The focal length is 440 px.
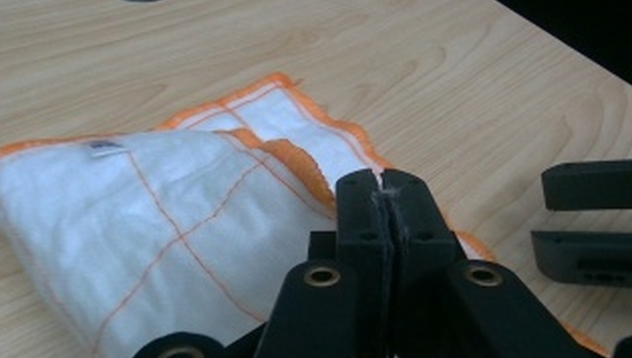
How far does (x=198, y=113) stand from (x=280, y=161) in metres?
0.071

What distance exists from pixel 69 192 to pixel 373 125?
0.157 m

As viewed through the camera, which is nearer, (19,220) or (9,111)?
(19,220)

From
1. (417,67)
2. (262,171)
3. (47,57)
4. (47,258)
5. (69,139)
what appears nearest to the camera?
(47,258)

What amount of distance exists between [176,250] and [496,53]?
274 mm

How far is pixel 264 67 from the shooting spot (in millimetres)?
274

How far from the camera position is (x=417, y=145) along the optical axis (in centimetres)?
24.9

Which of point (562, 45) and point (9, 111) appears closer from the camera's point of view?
point (9, 111)

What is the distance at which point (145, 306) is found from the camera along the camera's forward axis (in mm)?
154

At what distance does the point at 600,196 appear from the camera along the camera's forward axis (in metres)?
0.197

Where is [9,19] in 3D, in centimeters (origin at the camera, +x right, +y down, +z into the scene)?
(-18.2, -9.5, 27.0)

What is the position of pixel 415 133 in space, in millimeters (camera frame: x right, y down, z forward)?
(59, -26, 255)

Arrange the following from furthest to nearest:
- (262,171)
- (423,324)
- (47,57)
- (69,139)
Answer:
(47,57)
(69,139)
(262,171)
(423,324)

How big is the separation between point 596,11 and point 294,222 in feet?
1.375

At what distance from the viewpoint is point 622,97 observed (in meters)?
0.314

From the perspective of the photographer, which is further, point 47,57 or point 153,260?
point 47,57

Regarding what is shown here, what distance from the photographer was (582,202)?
20.3cm

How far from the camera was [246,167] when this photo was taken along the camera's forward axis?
0.627 ft

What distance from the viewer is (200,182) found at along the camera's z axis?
18.7 cm

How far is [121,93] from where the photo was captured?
0.243 meters

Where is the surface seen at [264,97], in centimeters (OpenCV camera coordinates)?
(-2.9, -4.6, 25.1)

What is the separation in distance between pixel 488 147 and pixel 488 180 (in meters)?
0.026

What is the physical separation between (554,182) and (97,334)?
8.02 inches
